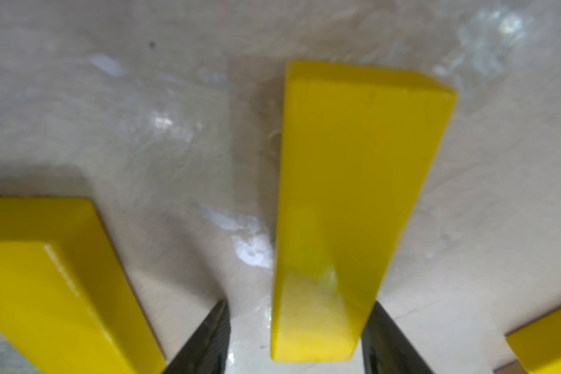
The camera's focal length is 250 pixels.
the yellow plank at column 38, row 270 offset from gripper (L/R) (centimetres; positive means right): -6.1
Cam view up-or-down from the gripper axis for the yellow plank at column 38, row 270: up
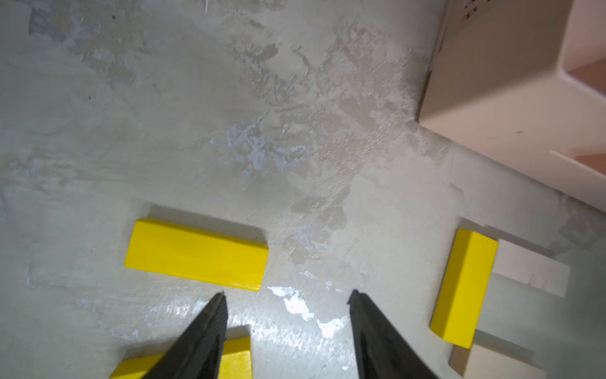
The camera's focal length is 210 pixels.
the yellow plank at column 169, row 249 offset from gripper (L/R) (centimetres; positive means right): -8.5
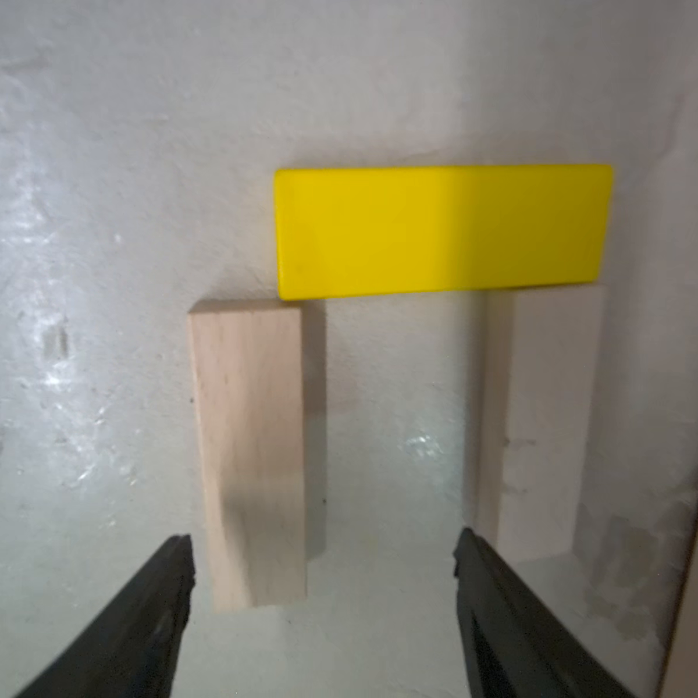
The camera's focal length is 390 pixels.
the pale wood block at column 542, row 323 offset from gripper (L/R) (centimetres; count right as positive): 6.2
